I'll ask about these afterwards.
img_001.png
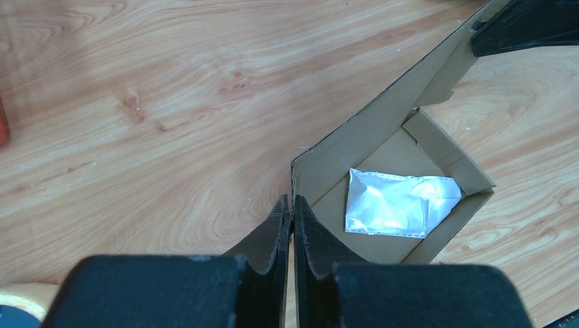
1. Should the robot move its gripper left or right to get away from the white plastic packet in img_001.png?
left
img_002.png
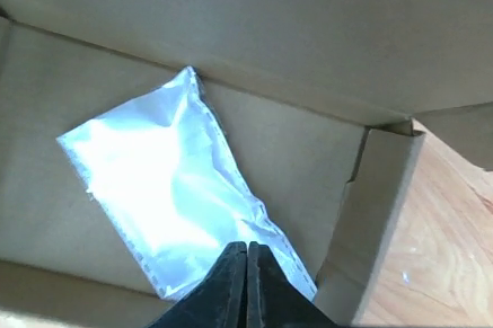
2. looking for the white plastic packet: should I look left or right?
left
